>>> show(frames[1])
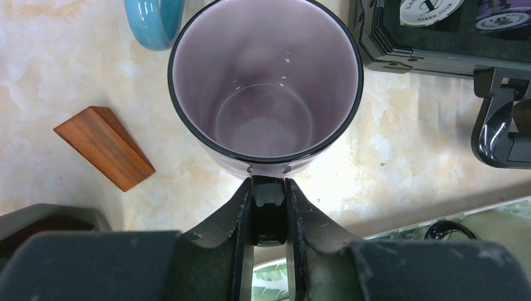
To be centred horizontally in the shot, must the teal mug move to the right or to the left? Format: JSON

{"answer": "right"}

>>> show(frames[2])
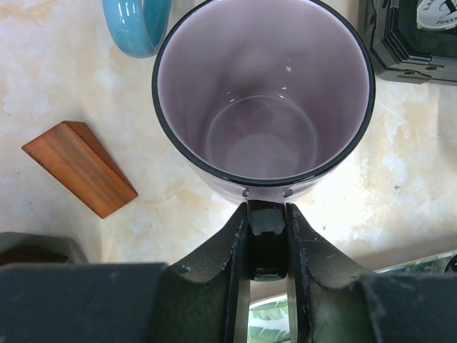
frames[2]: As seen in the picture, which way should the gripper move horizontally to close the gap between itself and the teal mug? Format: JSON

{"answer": "left"}

